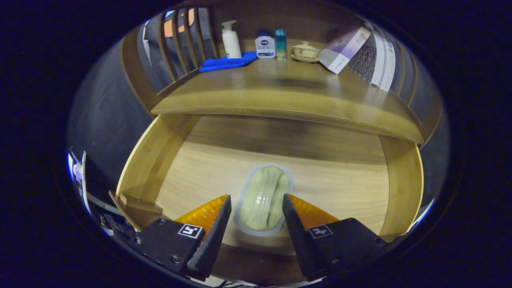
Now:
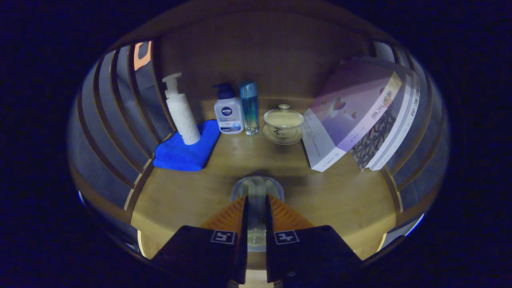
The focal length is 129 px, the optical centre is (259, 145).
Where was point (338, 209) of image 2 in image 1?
[352, 89]
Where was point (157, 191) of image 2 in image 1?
[198, 81]
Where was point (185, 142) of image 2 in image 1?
[230, 57]
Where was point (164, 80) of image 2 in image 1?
[222, 24]
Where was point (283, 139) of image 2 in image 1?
[305, 58]
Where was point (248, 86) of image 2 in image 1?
[279, 29]
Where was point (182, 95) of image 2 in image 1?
[234, 32]
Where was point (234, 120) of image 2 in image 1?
[269, 48]
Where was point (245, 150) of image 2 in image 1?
[278, 62]
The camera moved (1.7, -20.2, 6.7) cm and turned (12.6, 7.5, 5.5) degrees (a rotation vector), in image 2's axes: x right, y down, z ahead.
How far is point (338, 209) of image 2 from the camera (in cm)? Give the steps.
In image 1: (352, 89)
Lens distortion: too large to triangulate
Depth by eye ≈ 14.3 cm
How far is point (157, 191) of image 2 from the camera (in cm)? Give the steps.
In image 1: (198, 81)
Lens distortion: too large to triangulate
Depth by eye ≈ 17.3 cm
